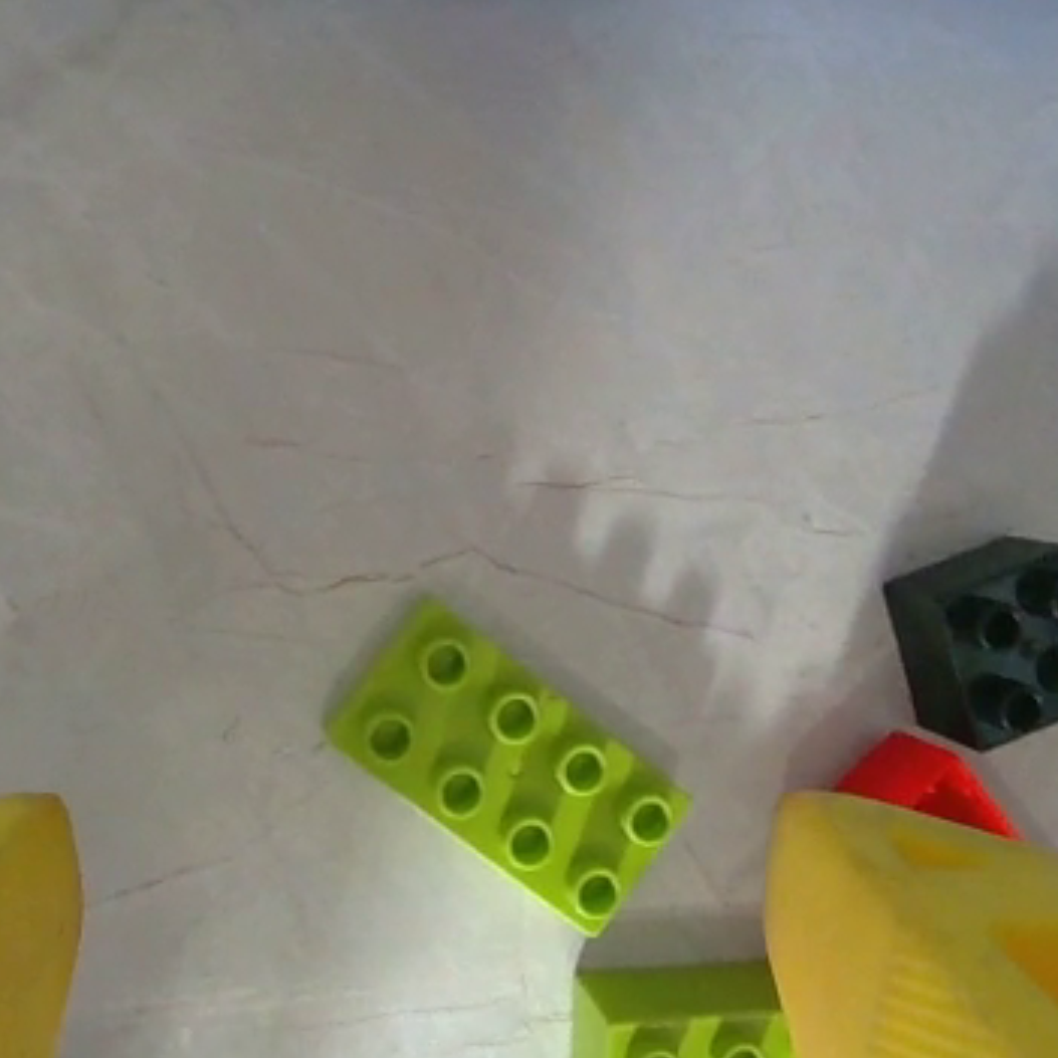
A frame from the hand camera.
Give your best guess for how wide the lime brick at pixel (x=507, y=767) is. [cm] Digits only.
3.1
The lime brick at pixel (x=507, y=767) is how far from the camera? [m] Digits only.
0.212
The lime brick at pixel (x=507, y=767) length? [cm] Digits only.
6.5
